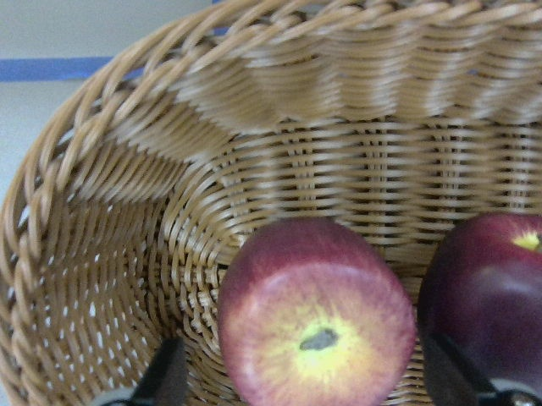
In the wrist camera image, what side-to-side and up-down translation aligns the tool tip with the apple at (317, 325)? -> I'd say 3 mm right and 21 mm up.
